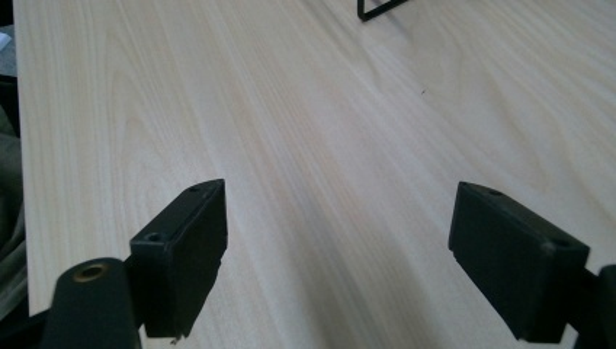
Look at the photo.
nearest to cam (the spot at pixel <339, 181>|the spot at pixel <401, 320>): The spot at pixel <401, 320>.
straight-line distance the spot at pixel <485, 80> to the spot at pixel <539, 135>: 0.039 m.
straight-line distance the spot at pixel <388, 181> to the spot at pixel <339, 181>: 0.023 m.
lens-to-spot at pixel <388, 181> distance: 0.150 m.
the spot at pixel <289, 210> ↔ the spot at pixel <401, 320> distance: 0.067 m.
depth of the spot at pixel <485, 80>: 0.165 m.
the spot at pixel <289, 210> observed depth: 0.152 m.
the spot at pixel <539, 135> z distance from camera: 0.148 m.
